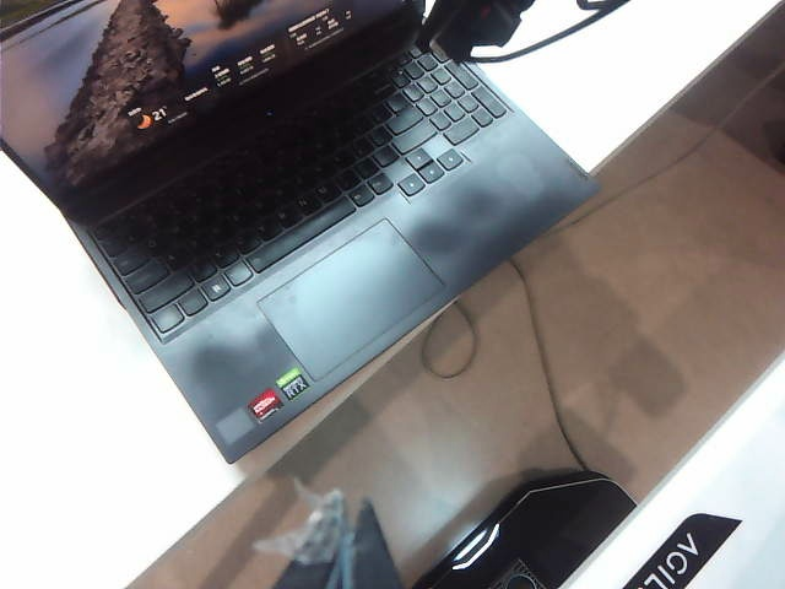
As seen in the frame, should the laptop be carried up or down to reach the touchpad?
Down

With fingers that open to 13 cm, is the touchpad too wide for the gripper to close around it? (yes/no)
No

